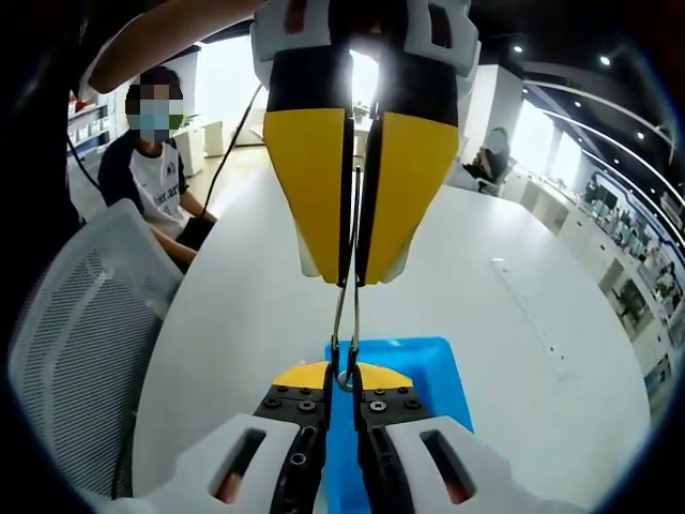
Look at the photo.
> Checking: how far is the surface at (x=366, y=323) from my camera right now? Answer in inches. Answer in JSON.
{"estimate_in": 10.7}
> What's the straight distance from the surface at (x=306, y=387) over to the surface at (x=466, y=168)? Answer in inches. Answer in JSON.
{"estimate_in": 95.1}
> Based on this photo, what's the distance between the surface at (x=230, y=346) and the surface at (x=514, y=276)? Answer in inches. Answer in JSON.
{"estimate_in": 20.5}
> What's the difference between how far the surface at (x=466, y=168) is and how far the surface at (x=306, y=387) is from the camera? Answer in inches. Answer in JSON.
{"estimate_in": 71.8}
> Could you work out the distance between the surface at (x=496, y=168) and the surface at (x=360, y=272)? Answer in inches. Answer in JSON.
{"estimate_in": 95.0}
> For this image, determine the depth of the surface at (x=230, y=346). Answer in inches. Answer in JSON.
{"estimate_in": 8.7}
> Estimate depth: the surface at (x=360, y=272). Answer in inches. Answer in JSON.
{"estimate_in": 2.6}
